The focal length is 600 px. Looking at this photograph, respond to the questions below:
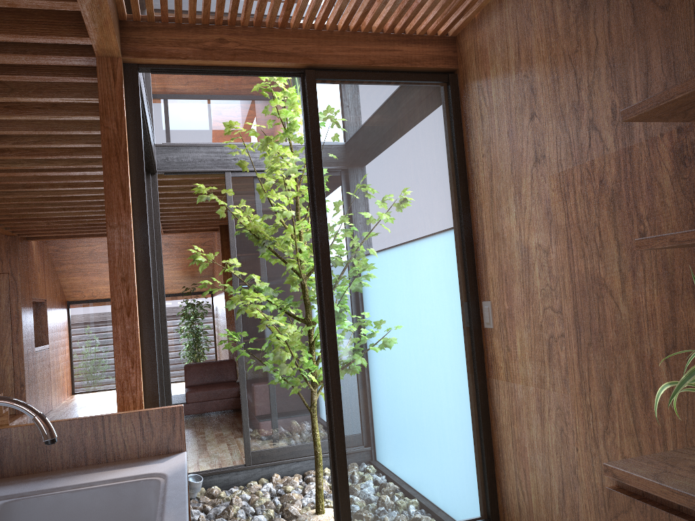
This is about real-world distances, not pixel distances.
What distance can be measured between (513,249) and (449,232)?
1.35ft

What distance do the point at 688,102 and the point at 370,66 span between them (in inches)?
67.6

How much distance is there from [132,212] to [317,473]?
202 centimetres

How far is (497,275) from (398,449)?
916 mm

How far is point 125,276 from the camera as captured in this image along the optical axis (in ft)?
8.09

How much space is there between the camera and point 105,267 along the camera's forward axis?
957cm

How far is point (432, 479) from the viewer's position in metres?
2.80

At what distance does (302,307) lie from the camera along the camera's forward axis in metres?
4.80

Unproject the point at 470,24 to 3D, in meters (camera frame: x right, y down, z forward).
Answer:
(0.53, -1.13, 2.83)

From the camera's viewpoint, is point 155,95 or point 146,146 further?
point 155,95

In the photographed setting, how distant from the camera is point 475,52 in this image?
110 inches

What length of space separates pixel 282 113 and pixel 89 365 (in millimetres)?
8113

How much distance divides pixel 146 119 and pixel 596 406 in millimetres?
2644

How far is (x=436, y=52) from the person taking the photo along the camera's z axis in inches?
116

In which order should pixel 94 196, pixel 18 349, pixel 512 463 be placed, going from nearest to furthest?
pixel 512 463 < pixel 94 196 < pixel 18 349

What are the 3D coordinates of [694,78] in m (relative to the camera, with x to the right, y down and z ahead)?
(0.72, -0.40, 1.29)

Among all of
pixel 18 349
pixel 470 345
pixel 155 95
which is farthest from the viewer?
pixel 18 349

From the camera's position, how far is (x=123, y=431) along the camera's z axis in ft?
5.60

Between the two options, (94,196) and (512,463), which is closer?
(512,463)

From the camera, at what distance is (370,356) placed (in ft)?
9.07

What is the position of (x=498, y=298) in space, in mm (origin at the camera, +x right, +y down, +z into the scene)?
(643, 156, 2741)

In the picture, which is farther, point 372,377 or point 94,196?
point 94,196

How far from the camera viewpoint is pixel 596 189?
206cm
